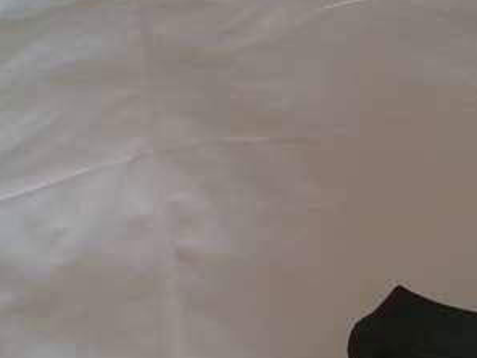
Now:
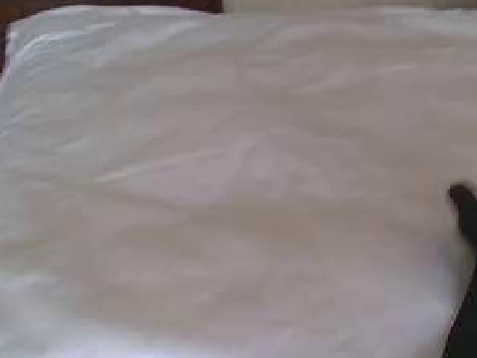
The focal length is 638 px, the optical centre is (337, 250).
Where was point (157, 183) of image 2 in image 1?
out of view
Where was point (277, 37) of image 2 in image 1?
out of view
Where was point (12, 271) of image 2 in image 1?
out of view
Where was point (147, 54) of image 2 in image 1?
out of view
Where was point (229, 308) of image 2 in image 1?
out of view
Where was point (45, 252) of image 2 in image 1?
out of view
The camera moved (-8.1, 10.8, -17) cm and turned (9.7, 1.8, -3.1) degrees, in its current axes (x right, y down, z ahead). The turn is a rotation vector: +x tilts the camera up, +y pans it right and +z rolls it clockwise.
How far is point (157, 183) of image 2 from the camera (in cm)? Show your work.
Same point in image 1: out of view, so can't triangulate
Estimated depth ≈ 59.3 cm
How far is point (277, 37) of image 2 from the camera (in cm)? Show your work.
Same point in image 1: out of view, so can't triangulate
Estimated depth ≈ 108.5 cm
